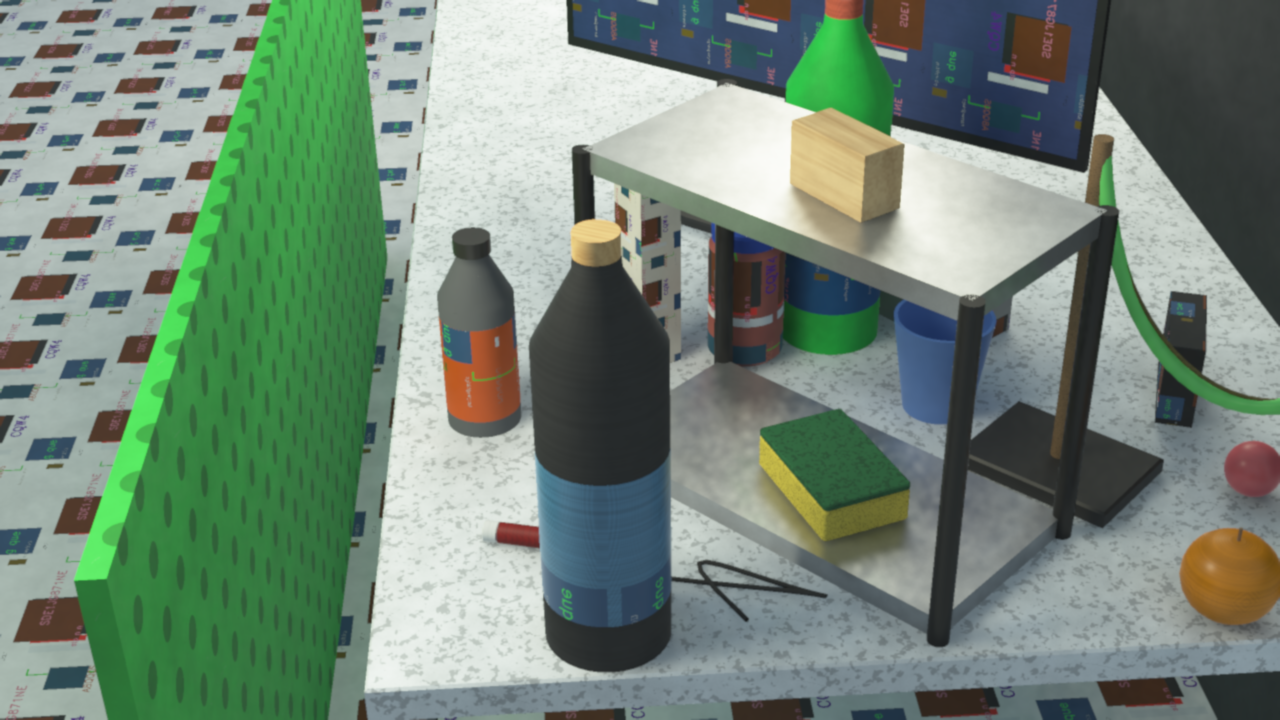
Is it the ball located at [1253, 468] or the bottle located at [603, 462] that's farther from the camera?
Answer:
The ball
Which is at a greater distance from the camera, the point at [368, 229] or the point at [424, 323]?
Answer:
The point at [368, 229]
Which of the two, the point at [486, 332] or the point at [562, 240], is further from the camera?
Answer:
The point at [562, 240]
